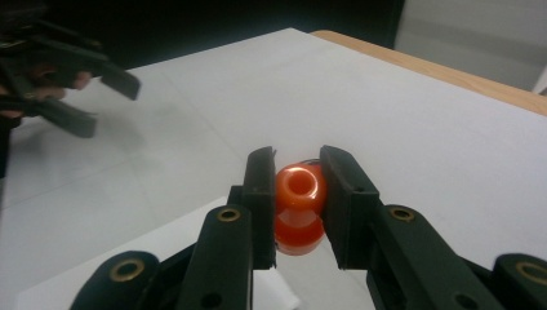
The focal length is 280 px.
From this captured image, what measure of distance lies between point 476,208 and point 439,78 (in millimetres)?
275

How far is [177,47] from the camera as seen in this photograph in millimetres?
548

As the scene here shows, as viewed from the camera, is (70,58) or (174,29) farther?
(174,29)

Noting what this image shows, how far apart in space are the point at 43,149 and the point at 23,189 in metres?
0.064

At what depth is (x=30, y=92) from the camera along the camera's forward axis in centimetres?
22.2

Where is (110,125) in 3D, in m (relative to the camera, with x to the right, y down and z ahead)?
(-0.195, -0.034, 0.334)

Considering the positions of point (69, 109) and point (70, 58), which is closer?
point (69, 109)

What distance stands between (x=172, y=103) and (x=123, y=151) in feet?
0.329

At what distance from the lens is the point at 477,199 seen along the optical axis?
221 mm

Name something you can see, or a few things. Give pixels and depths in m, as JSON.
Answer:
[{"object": "orange-red stamp", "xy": [297, 208], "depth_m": 0.088}]

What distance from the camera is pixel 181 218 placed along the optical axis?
0.727ft

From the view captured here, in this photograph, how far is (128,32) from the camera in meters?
0.484

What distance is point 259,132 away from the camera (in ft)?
1.012

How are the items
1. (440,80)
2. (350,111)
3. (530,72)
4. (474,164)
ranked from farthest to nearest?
(530,72)
(440,80)
(350,111)
(474,164)

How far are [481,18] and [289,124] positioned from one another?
1.513 m

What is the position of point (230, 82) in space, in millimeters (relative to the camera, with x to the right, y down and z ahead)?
(-62, -105, 408)

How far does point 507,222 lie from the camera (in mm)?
204

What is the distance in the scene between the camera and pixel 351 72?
0.413 meters
